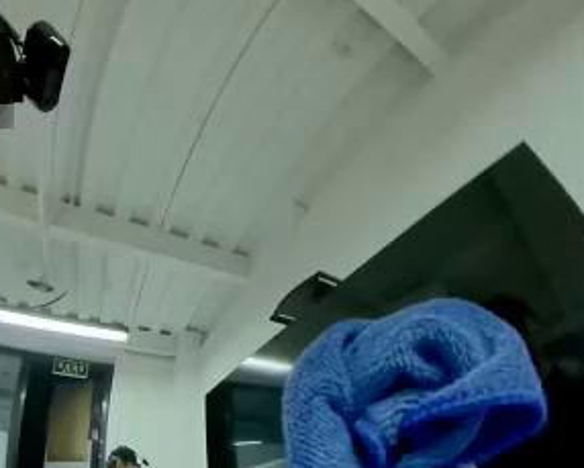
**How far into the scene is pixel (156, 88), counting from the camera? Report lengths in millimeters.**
Roughly 1482 mm from the viewpoint.

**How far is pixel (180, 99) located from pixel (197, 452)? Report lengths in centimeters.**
Straight line: 270.7 cm.

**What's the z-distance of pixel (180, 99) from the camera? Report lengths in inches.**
60.3 in or so.

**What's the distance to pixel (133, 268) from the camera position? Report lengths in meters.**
I'd estimate 2.412 m.

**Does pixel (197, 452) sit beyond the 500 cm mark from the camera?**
no

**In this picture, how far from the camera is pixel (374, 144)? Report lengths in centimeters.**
About 153.2 cm from the camera.

